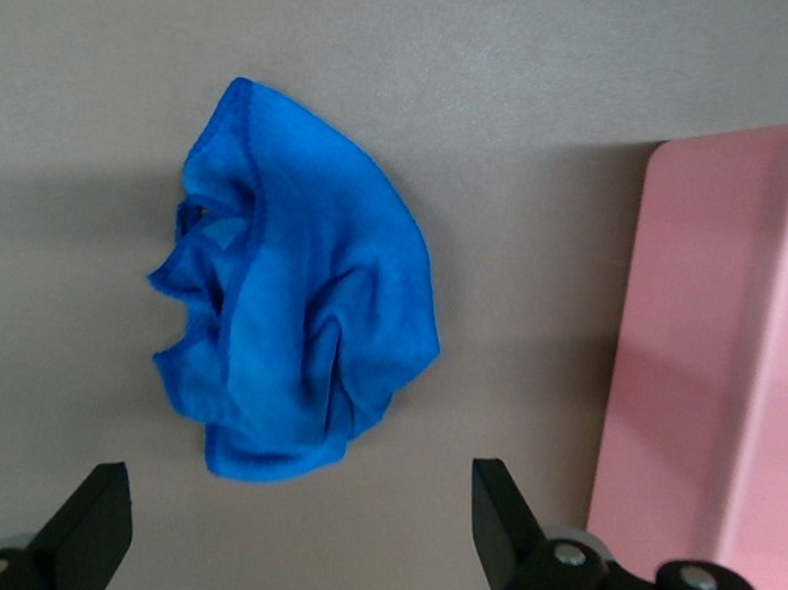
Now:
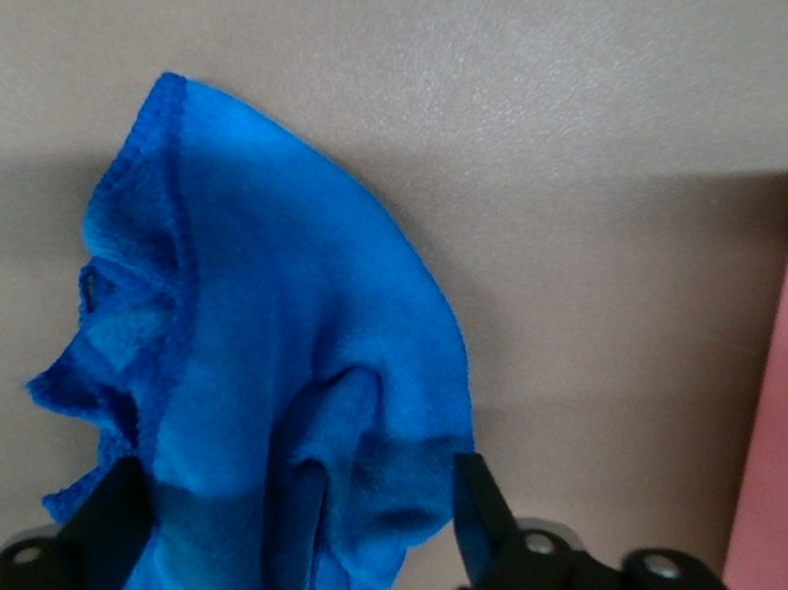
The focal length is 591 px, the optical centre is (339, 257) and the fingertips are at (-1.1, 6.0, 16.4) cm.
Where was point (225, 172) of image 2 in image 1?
[276, 141]
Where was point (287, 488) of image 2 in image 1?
[315, 335]
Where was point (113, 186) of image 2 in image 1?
[202, 150]
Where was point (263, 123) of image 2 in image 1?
[299, 110]
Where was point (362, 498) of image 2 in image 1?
[362, 350]
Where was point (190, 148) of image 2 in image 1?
[254, 125]
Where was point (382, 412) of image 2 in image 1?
[375, 296]
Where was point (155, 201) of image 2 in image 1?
[233, 158]
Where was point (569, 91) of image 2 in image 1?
[497, 90]
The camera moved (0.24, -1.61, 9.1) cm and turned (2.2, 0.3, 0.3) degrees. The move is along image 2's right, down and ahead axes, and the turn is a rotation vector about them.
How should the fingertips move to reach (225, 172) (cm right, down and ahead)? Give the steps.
Same point in image 1: (276, 141)
Lens distortion: small
Without the rotation = (276, 141) rotated by (-2.2, -0.3, -0.3) degrees = (273, 165)
Disparity in x = 273 − 225 = 48 px
Pixels from centre = 273 − 339 = -66 px
Depth = (focal length × move right − pixels from centre × move ahead) / disparity = (591 × 0.24 − (-66) × 9.1) / 48 = (141.84 − (-600.6)) / 48 = 742.44 / 48 = 15.5 cm
Right of the camera = (x − centre x) × depth / focal length = (225 − 339) × 15.5 / 591 = -3.0 cm
Down from the camera = (y − centre y) × depth / focal length = (172 − 257) × 15.5 / 591 = -2.2 cm
From the fingertips = (right, down, depth) − fingertips = (-3.0, -2.2, 15.5) − (-1.1, 6.0, 16.4) = (-1.9, -8.2, -0.9) cm
Between the fingers? no
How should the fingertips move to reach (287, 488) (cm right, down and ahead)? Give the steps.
Same point in image 1: (315, 335)
Lens distortion: small
Without the rotation = (315, 335) rotated by (-2.2, -0.3, -0.3) degrees = (312, 358)
Disparity in y = 358 − 488 = -130 px
Pixels from centre = 358 − 257 = 101 px
Depth = (focal length × move down − pixels from centre × move ahead) / disparity = (591 × (-1.61) − 101 × 9.1) / (-130) = (-951.51 − 919.1) / (-130) = -1870.61 / (-130) = 14.4 cm
Right of the camera = (x − centre x) × depth / focal length = (287 − 339) × 14.4 / 591 = -1.3 cm
Down from the camera = (y − centre y) × depth / focal length = (488 − 257) × 14.4 / 591 = 5.6 cm
From the fingertips = (right, down, depth) − fingertips = (-1.3, 5.6, 14.4) − (-1.1, 6.0, 16.4) = (-0.2, -0.4, -2.0) cm
Between the fingers? yes
